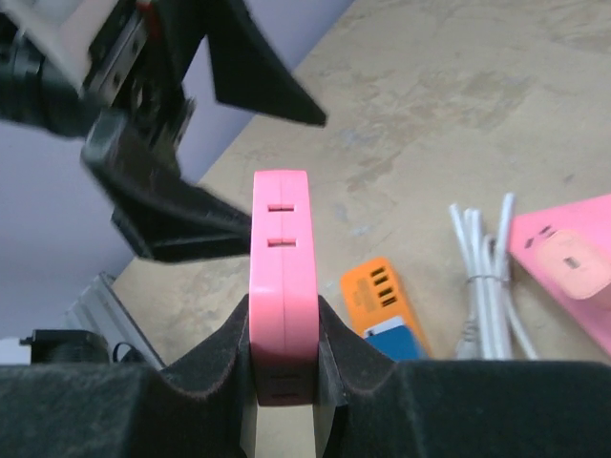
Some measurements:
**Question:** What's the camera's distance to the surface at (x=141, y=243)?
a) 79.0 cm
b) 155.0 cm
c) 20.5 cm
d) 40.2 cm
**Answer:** c)

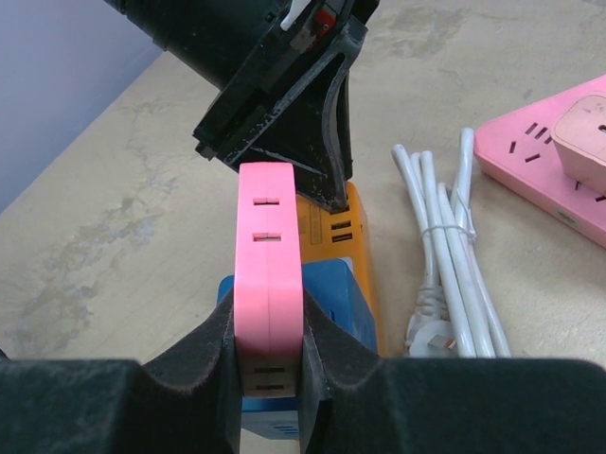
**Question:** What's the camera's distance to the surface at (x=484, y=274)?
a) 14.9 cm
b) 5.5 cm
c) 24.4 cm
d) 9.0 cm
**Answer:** c)

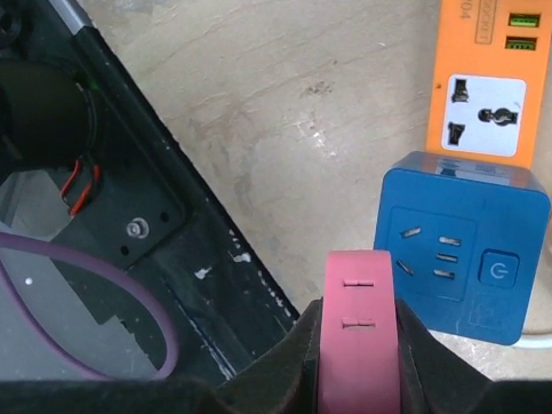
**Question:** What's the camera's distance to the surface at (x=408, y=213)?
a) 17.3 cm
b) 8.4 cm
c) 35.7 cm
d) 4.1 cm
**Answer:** a)

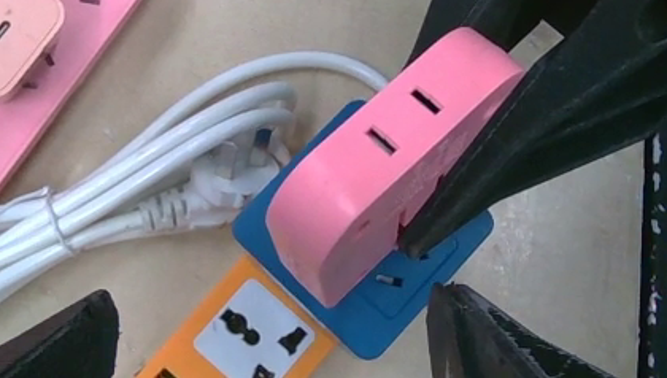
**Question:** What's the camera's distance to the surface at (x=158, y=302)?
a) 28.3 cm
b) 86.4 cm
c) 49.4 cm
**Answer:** a)

